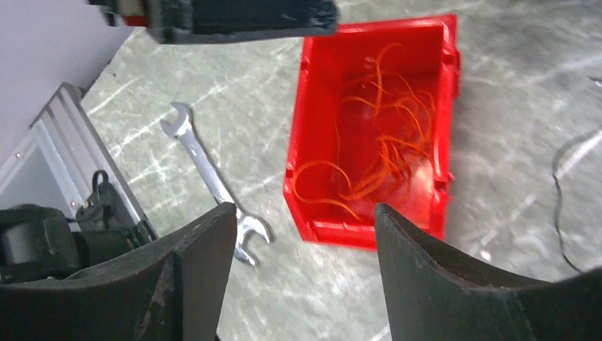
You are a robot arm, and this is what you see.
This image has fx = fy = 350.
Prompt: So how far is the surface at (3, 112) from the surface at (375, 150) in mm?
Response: Close to 548 millimeters.

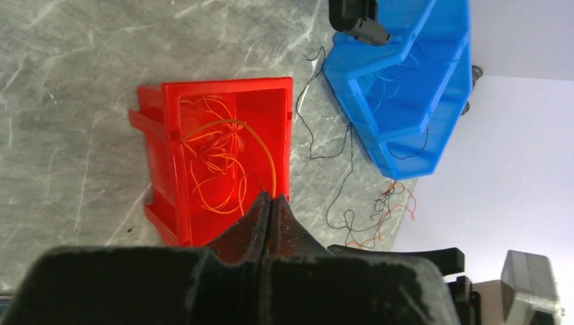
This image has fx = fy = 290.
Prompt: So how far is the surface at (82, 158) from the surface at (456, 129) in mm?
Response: Close to 914 millimeters.

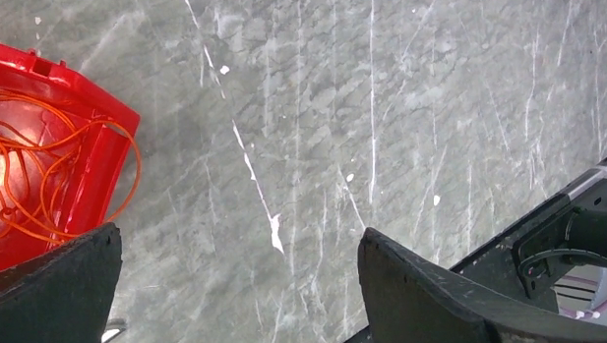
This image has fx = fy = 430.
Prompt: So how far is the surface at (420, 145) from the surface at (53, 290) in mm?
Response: Close to 374 millimeters.

